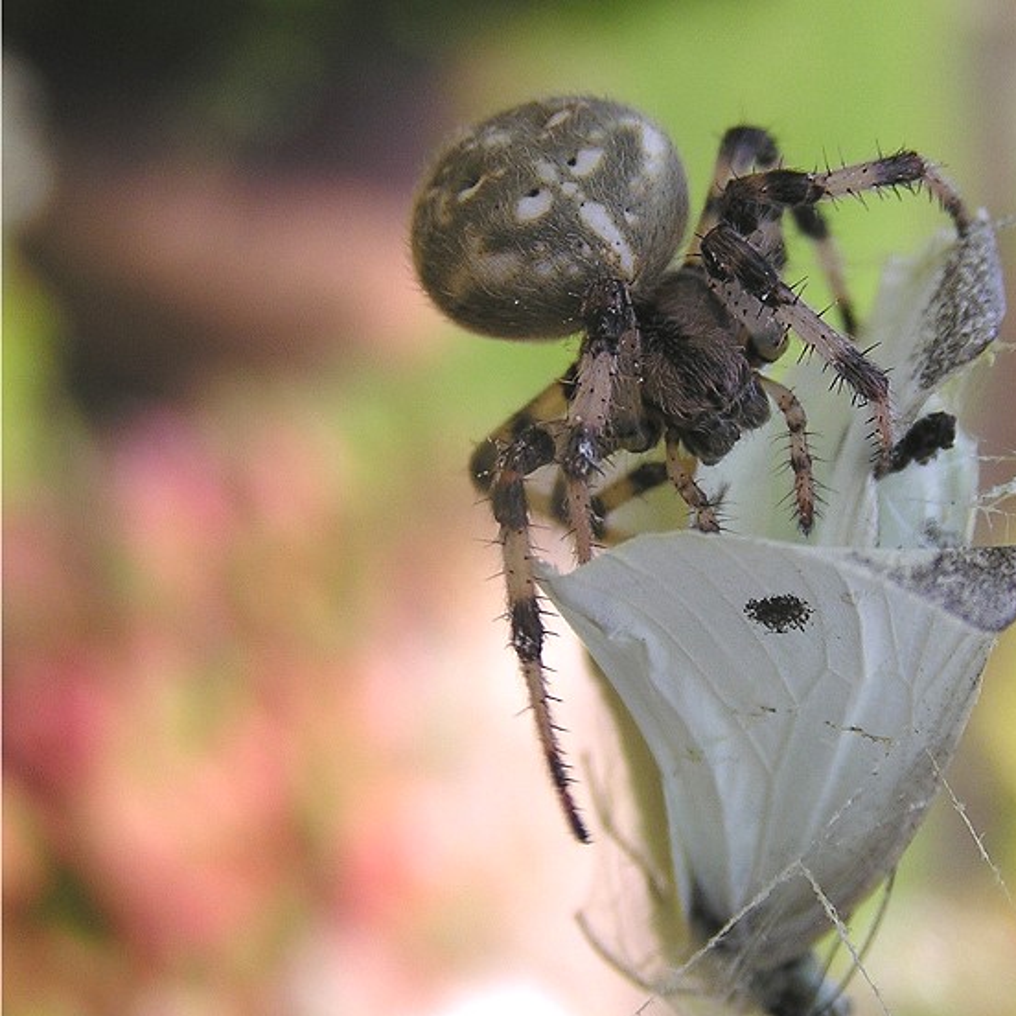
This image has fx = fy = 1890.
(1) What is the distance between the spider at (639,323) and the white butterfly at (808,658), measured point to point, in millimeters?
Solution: 21 mm
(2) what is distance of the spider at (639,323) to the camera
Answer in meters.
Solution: 0.074 m
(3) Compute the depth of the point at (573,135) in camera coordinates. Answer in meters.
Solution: 0.069 m
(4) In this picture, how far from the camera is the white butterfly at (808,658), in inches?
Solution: 2.2 in
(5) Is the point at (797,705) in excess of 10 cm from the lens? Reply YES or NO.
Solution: NO
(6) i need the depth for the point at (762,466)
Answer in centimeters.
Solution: 6.9 cm
